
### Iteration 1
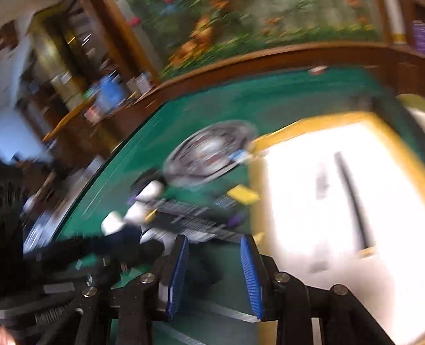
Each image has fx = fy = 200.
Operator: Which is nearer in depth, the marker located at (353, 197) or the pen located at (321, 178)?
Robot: That's the marker.
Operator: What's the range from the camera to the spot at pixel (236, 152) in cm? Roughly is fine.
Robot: Looks like 34 centimetres.

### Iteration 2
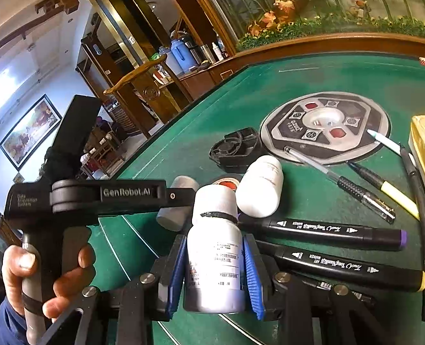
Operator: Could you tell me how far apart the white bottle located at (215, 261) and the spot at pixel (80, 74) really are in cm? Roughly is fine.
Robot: It comes to 514 centimetres.
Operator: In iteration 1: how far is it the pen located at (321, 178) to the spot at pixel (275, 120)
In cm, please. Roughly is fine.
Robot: Roughly 19 centimetres.
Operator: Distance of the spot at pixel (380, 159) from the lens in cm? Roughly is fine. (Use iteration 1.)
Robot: About 19 centimetres.

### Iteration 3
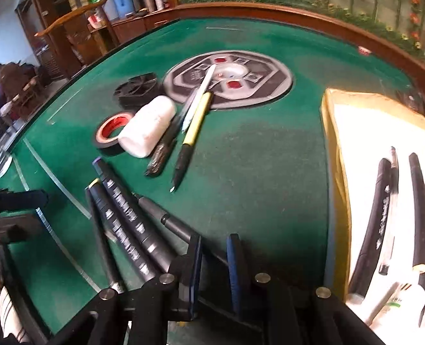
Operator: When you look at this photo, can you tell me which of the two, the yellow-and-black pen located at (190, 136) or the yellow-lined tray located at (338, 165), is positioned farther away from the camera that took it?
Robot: I think the yellow-and-black pen.
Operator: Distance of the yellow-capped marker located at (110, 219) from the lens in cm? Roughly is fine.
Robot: It's 14 centimetres away.
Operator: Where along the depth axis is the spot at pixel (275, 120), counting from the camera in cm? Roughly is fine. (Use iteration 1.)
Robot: It's roughly 37 centimetres from the lens.
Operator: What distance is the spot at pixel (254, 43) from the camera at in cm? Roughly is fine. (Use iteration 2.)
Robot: Looks like 119 centimetres.
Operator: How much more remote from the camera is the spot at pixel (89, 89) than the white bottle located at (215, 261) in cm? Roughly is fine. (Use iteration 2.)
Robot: Close to 359 centimetres.
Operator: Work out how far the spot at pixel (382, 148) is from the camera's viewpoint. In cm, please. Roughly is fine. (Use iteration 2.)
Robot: About 15 centimetres from the camera.
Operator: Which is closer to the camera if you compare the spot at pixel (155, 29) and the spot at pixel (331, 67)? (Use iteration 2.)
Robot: It's the spot at pixel (331, 67).
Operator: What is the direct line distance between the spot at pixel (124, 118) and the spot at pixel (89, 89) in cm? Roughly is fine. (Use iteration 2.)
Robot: They're about 137 centimetres apart.
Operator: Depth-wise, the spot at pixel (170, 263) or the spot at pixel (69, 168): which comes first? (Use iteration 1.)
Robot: The spot at pixel (170, 263), by the look of it.
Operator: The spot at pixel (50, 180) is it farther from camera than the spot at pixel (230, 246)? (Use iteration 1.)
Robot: Yes.
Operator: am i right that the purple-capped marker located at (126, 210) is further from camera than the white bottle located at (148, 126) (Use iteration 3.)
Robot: No.
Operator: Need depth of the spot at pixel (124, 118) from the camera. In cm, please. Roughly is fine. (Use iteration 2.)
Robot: 364 centimetres, roughly.
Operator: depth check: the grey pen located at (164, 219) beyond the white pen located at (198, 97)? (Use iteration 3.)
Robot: No.
